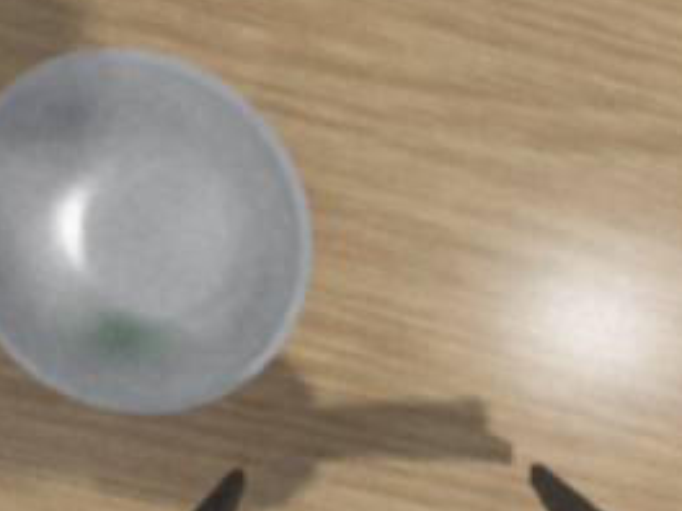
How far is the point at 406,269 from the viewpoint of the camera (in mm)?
164

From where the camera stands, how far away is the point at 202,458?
16.8 centimetres

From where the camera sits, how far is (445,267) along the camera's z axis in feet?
0.54

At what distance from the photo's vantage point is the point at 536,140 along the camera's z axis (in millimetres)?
162
